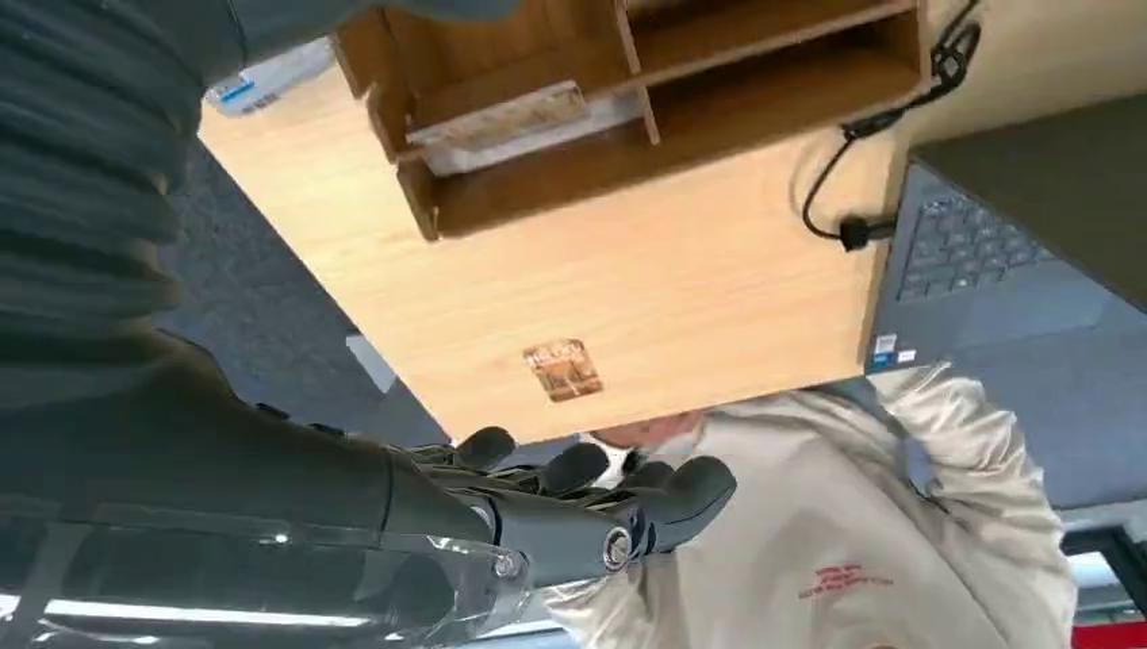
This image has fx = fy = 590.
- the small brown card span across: 0.055 meters
